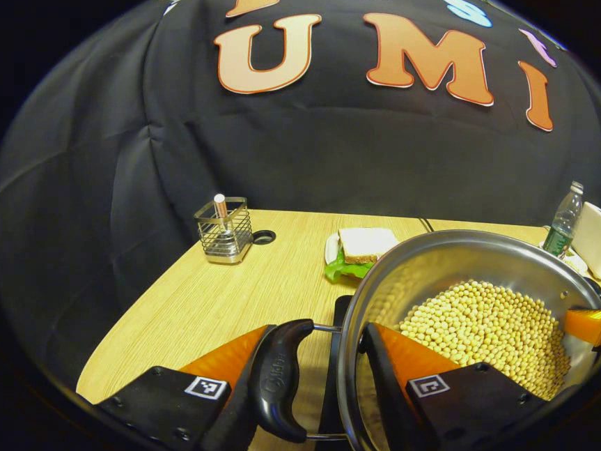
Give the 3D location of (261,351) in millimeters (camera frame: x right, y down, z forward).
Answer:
(-21, 72, 93)

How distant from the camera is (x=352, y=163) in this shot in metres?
0.513

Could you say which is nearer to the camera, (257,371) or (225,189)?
(257,371)

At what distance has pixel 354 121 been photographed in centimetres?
45.3

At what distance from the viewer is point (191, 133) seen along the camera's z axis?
0.534 meters

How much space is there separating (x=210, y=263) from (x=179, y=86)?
0.574 meters

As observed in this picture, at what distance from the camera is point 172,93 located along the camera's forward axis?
0.442m

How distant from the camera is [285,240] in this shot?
0.427 metres

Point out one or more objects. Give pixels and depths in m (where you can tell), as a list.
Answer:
- steel pot (426, 266): 0.182 m
- sandwich (360, 249): 0.326 m
- black induction cooktop (329, 378)
- wire caddy (225, 231)

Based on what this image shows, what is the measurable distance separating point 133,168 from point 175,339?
0.492m

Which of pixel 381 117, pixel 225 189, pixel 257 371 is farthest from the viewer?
pixel 225 189

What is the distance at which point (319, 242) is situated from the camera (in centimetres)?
42.3

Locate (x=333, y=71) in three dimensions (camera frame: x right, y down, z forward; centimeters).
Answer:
(7.0, -41.0, 39.2)

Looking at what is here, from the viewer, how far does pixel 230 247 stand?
0.336 metres

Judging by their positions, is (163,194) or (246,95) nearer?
(246,95)

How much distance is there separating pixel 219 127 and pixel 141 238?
397 mm

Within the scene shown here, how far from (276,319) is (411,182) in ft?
1.563

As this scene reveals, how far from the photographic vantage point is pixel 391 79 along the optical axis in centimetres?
36.7
